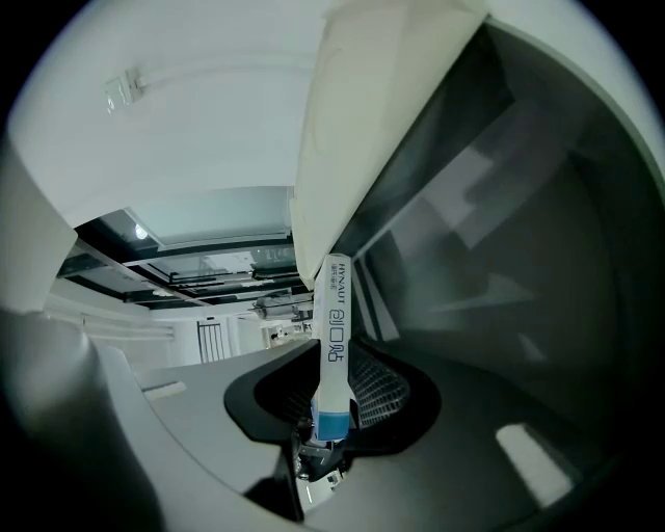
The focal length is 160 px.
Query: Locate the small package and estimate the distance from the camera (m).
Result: (336, 334), 0.10 m
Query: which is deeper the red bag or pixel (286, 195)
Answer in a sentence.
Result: This photo doesn't show any red bag.
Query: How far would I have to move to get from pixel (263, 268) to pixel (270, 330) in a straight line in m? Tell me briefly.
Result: Looks like 3.19 m.
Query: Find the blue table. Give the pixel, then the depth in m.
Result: I don't see any blue table in this image.
